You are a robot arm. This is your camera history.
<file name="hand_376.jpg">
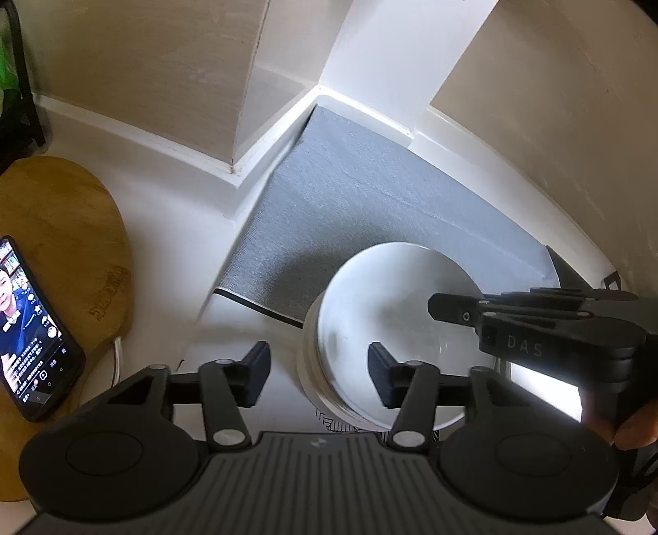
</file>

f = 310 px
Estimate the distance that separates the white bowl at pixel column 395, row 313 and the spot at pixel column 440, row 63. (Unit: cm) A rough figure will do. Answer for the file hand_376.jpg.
32

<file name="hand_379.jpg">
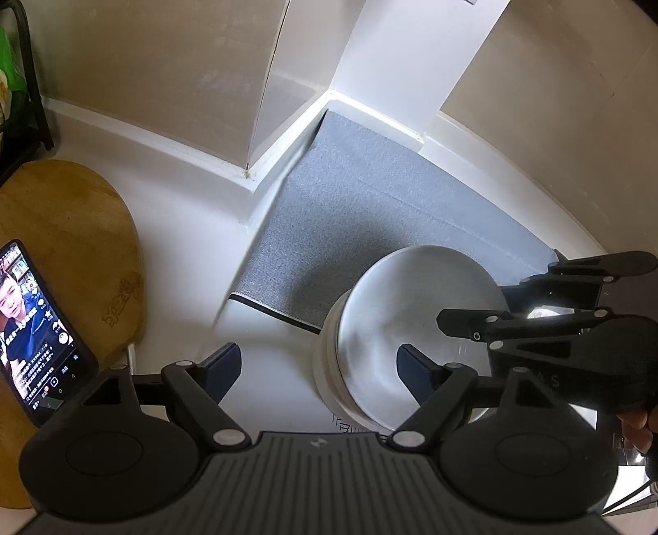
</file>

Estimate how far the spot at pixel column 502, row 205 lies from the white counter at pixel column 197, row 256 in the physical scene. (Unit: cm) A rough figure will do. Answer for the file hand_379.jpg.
49

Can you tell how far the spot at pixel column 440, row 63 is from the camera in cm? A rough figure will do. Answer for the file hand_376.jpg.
29

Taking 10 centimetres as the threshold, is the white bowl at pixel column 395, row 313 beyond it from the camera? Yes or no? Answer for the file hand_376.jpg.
yes

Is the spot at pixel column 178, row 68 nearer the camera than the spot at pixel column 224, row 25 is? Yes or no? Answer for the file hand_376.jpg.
no

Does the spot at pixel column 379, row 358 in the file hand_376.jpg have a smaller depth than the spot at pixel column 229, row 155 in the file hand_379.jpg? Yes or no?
yes

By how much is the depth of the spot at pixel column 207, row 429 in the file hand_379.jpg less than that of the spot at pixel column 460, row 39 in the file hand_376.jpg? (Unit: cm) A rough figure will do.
19

